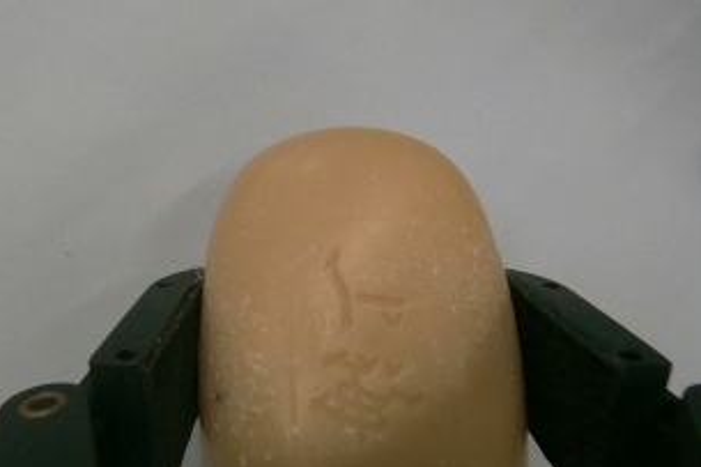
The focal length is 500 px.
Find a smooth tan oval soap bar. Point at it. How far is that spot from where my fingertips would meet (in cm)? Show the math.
Where the fingertips would meet: pixel (341, 309), depth ~ 11.4 cm
Smooth tan oval soap bar: pixel (364, 406), depth ~ 7.1 cm
Forward = object depth - fingertip depth = 7.1 - 11.4 = -4.3 cm
Right of the fingertips ~ 0.0 cm
Down from the fingertips ~ 1.1 cm
Total distance = sqrt(forward**2 + right**2 + down**2) = sqrt((-4.3)**2 + 0.0**2 + 1.1**2) = 4.4 cm
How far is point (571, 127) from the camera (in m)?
0.15
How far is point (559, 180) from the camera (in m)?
0.14
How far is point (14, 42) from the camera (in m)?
0.15
